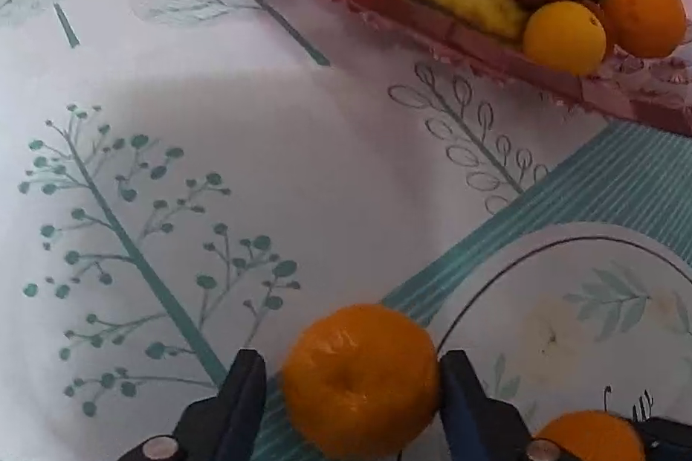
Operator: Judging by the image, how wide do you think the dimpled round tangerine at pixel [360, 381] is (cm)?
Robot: 3.9cm.
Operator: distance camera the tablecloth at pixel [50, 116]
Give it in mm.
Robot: 148mm.
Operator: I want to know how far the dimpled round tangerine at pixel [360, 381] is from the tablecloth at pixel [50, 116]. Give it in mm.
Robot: 152mm.
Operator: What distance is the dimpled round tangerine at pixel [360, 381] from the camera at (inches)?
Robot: 4.0in.
